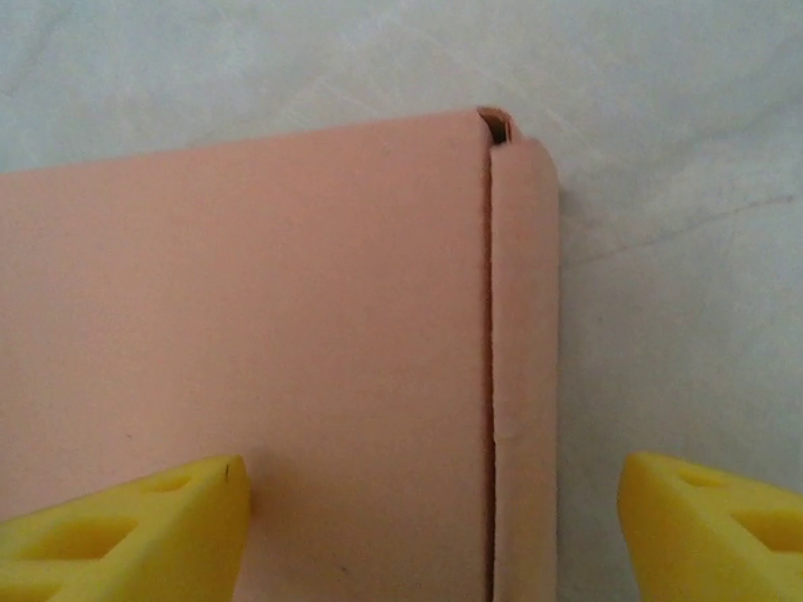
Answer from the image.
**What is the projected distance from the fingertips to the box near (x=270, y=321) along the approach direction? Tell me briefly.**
14 mm or so.

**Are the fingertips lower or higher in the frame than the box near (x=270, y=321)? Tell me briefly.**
The fingertips are lower in the frame.

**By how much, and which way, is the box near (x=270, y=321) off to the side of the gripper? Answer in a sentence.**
It's 29 mm to the left.

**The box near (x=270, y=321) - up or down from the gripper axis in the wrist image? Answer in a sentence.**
Go up to aim at the box near (x=270, y=321).

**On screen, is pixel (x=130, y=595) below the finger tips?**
Yes.

